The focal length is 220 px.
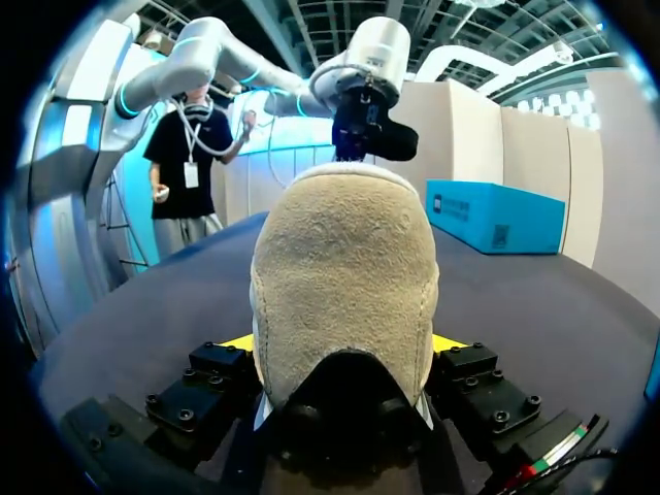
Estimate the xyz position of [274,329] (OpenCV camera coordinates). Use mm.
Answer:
(-25, 27, 73)

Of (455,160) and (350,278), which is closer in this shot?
(350,278)

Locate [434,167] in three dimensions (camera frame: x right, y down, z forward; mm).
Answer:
(740, -707, 1570)

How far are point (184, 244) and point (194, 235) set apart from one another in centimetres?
7.9

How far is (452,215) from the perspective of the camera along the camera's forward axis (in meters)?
0.50

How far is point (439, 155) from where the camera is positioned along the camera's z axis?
1.50 m

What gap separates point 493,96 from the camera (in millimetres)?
2930

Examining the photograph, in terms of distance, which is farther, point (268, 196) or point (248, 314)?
point (268, 196)

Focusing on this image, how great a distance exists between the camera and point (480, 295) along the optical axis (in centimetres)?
22.3

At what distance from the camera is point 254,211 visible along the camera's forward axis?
1.91m

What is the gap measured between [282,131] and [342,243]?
1882 millimetres

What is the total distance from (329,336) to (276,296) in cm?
2.4

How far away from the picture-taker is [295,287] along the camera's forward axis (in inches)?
2.93

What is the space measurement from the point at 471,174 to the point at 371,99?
1750 mm

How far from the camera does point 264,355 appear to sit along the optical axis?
7.3 cm

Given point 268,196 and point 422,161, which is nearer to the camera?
point 422,161

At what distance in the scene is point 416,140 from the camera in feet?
0.78
